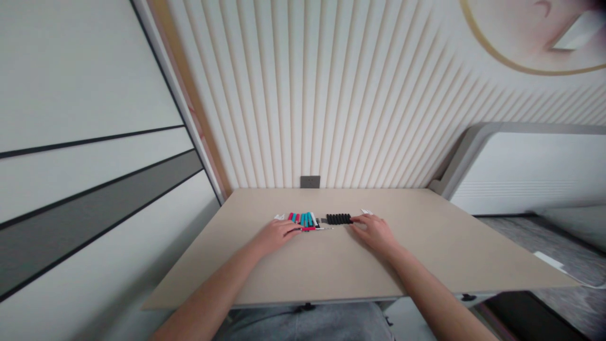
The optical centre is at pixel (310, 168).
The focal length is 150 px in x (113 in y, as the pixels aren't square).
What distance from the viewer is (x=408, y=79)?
0.460 meters

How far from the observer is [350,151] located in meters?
0.605

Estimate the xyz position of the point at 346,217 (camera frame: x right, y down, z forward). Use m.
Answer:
(0.123, 0.224, 0.514)

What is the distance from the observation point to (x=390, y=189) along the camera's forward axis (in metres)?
0.747

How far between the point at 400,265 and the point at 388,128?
1.750ft

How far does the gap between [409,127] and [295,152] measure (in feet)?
1.472

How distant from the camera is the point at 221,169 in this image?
62.2cm

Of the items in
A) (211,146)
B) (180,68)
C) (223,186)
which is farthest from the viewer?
(223,186)

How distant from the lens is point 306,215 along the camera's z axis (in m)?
0.516

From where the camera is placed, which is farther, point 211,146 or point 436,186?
point 436,186

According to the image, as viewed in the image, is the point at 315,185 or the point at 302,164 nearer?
the point at 302,164

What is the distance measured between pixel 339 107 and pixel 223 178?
23.36 inches

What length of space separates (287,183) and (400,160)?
1.703ft

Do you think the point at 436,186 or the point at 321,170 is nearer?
the point at 321,170

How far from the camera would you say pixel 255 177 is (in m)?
0.654

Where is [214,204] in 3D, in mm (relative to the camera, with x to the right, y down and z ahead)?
(-418, 212, 654)

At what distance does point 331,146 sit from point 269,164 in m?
0.270

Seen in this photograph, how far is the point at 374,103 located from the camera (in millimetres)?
499

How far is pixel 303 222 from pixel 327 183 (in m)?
0.277

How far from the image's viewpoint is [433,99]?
19.87 inches

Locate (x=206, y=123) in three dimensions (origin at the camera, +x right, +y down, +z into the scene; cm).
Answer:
(-34.7, -19.5, 49.8)

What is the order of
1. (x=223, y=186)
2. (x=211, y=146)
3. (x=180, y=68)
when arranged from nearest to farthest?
(x=180, y=68), (x=211, y=146), (x=223, y=186)

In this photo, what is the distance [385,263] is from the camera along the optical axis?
0.367 meters
